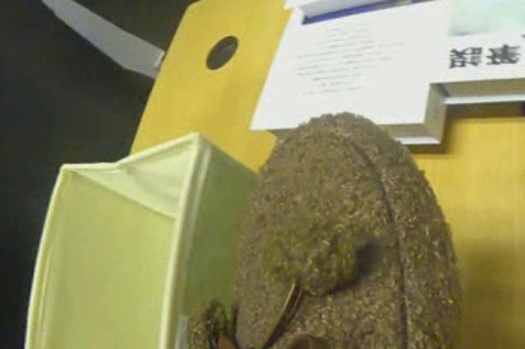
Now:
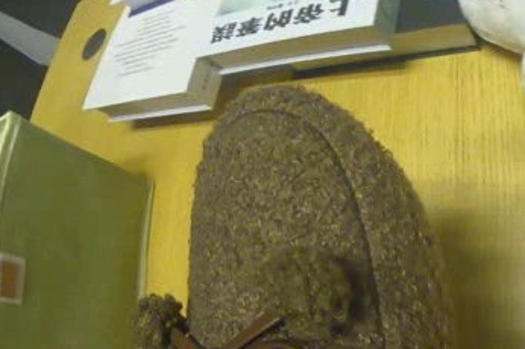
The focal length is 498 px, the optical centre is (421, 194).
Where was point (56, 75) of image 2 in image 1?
[170, 86]
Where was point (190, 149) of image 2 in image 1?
hidden
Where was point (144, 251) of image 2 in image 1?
hidden
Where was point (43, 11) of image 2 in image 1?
[140, 15]
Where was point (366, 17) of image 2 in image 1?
out of view
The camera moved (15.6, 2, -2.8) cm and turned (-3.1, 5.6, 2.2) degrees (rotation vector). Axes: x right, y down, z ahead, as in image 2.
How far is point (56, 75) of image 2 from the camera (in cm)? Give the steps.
Same point in image 1: (170, 86)
Lens distortion: too large to triangulate
Depth by eye ≈ 63.2 cm
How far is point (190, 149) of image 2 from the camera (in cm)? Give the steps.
Same point in image 1: hidden, so can't triangulate
Depth by eye ≈ 44.4 cm
